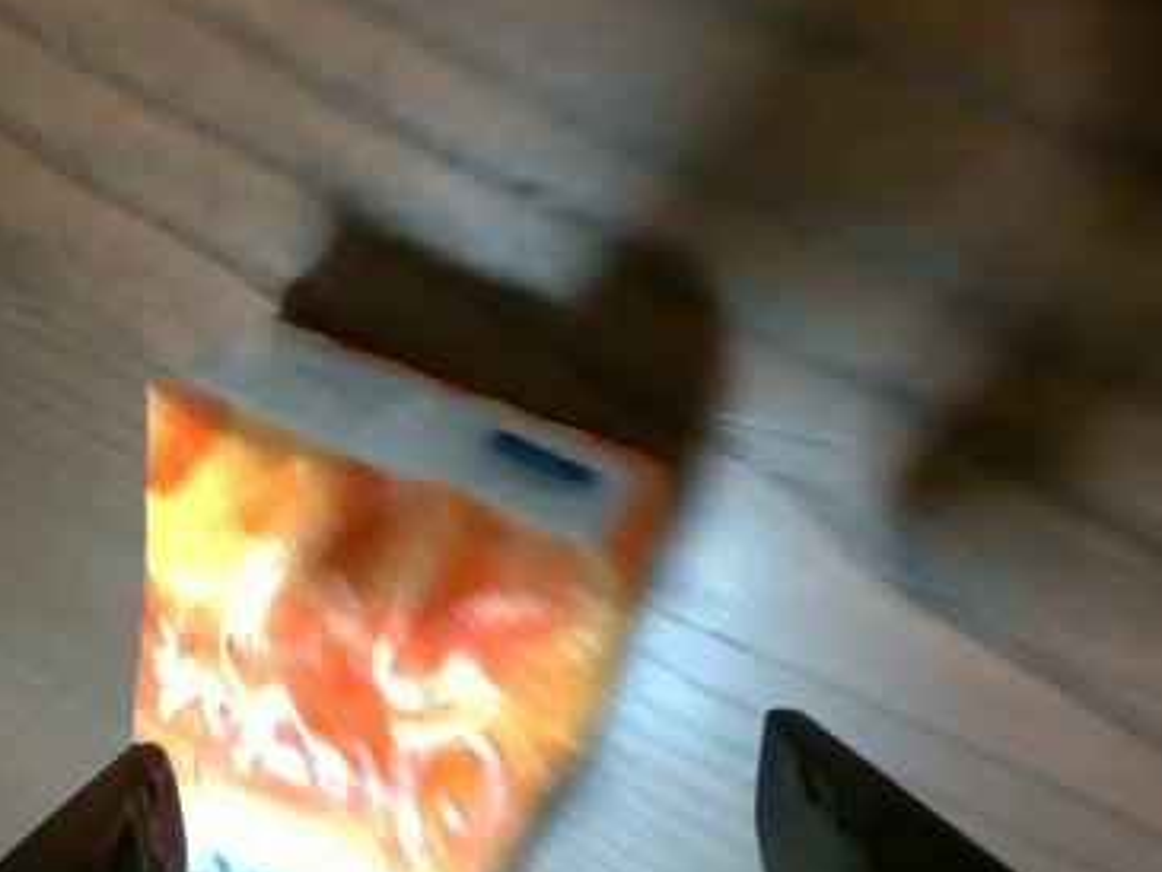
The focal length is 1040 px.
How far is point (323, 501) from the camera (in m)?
0.103
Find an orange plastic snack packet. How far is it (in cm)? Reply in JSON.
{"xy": [402, 536], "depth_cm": 10.2}
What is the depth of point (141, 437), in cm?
14.5
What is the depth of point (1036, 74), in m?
0.084
